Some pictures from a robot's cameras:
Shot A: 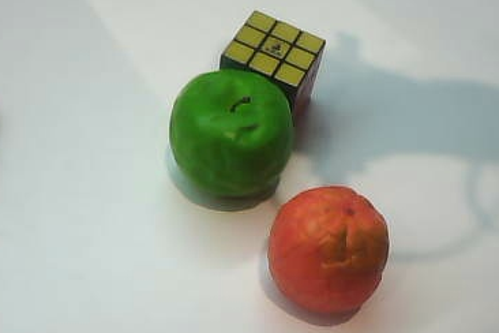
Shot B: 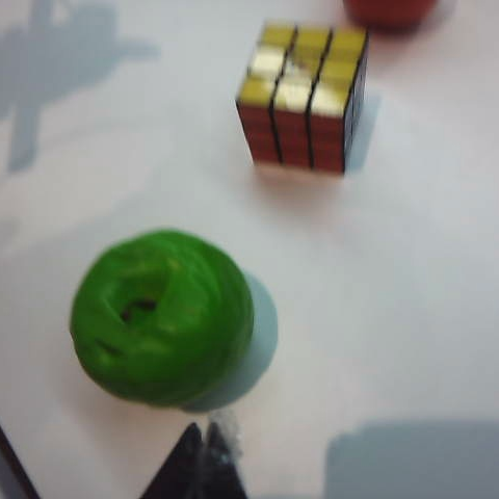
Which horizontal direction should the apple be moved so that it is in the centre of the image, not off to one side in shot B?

right

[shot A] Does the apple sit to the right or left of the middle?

right

